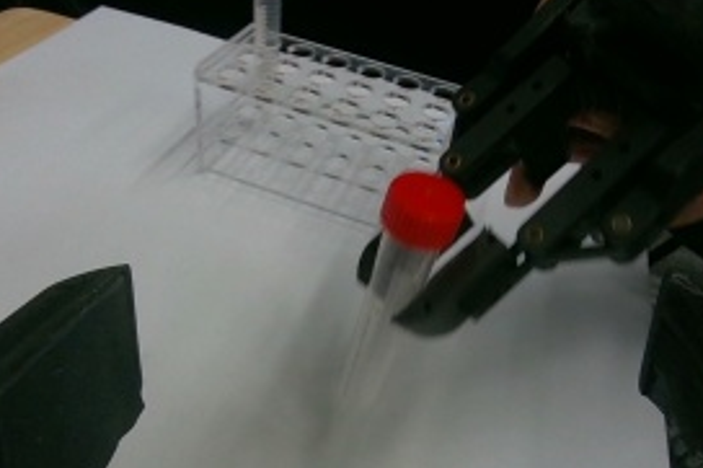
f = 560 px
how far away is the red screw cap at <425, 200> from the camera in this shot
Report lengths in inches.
roughly 6.2 inches

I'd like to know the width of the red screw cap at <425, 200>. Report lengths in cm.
roughly 2.3 centimetres

